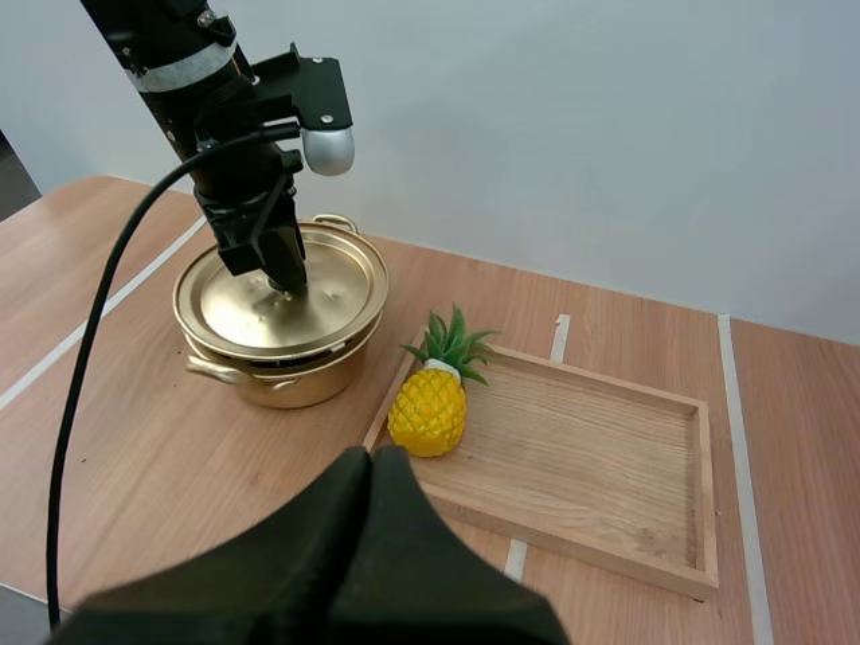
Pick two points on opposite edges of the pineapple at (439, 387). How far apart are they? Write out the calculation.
Physical size ≈ 12.6 cm
Edge pixels: (424, 456), (457, 306)
Size in pixels = √((457 - 424)² + (456 - 306)²) = 154 px
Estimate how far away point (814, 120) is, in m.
0.409
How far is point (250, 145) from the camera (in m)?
0.298
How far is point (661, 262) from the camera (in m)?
0.535
